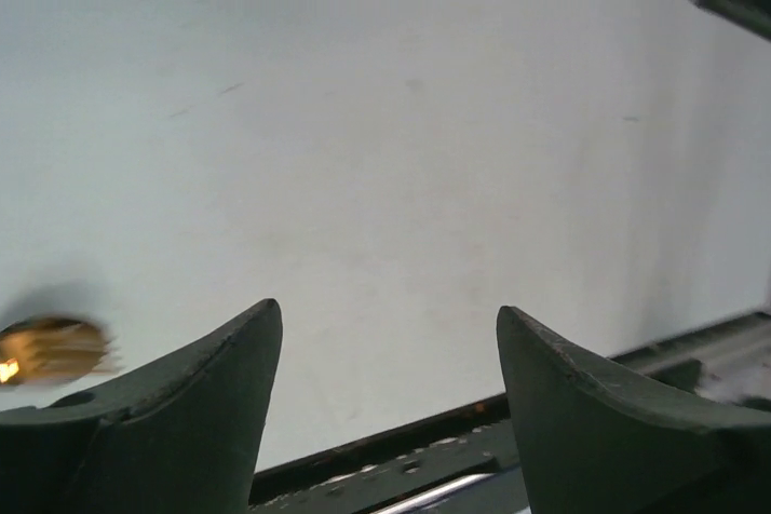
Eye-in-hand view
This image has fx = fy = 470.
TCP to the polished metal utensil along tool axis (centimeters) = 3.7
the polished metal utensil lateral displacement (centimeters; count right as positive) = -18.0
